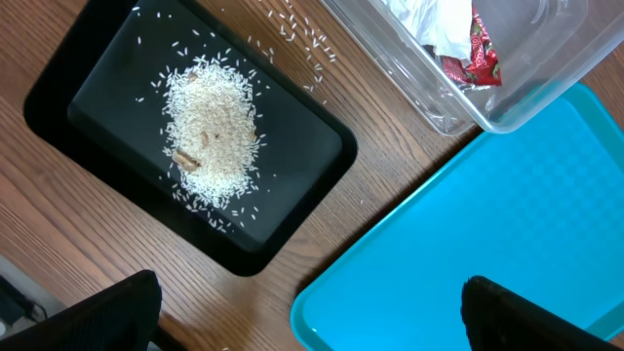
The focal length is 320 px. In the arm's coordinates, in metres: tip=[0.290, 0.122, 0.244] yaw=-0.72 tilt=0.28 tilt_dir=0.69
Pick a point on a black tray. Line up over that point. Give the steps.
Black tray: at (85, 113)
Going straight down, the gripper lands at: (302, 166)
Gap right in the picture: about -0.225 m
Gap up in the picture: about 0.053 m
Picture right, in the arm's axes = (cos(yaw), sin(yaw)) = (cos(-0.72), sin(-0.72)) = (0.752, -0.659)
Picture up, in the arm's axes = (-sin(yaw), cos(yaw)) = (0.659, 0.752)
Move = gap right * picture right + gap up * picture up = -0.225 * (0.752, -0.659) + 0.053 * (0.659, 0.752) = (-0.134, 0.188) m
New position = tip + move = (0.290, 0.122) + (-0.134, 0.188) = (0.156, 0.310) m
Distance to move = sqrt((-0.134)^2 + 0.188^2) = 0.231 m
Lined up to begin with (within 0.02 m)? 0.231 >= 0.02, so no
